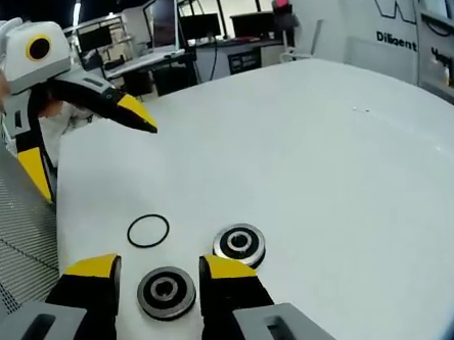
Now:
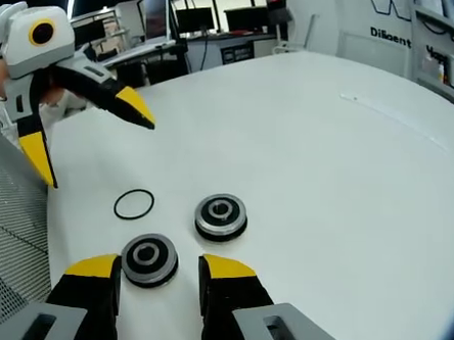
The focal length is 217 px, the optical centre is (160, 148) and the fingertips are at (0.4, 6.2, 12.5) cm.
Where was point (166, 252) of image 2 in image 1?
[184, 288]
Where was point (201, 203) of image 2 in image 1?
[220, 234]
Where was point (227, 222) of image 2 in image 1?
[246, 254]
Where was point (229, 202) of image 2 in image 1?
[248, 233]
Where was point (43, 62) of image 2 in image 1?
[41, 77]
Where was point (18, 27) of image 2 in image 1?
[15, 43]
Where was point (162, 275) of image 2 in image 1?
[180, 310]
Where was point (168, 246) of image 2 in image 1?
[185, 280]
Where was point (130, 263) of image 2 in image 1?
[147, 297]
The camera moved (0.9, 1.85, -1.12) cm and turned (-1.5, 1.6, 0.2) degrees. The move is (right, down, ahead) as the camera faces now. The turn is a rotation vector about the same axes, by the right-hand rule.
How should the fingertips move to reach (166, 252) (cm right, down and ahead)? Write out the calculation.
Match in image 1: (184, 288)
Lens distortion: too large to triangulate
Depth ≈ 14.1 cm
Right of the camera ≈ 0.4 cm
Down from the camera ≈ 7.4 cm
Offset = (right, down, depth) − fingertips = (0.4, 7.4, 14.1) − (0.4, 6.2, 12.5) = (0.0, 1.2, 1.6) cm
Between the fingers? no
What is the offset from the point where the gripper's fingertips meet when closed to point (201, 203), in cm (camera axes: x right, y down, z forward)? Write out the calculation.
Match in image 1: (220, 234)
Lens distortion: too large to triangulate
Depth ≈ 17.5 cm
Right of the camera ≈ 3.5 cm
Down from the camera ≈ 4.6 cm
Offset = (right, down, depth) − fingertips = (3.5, 4.6, 17.5) − (0.4, 6.2, 12.5) = (3.1, -1.6, 5.0) cm
Between the fingers? no
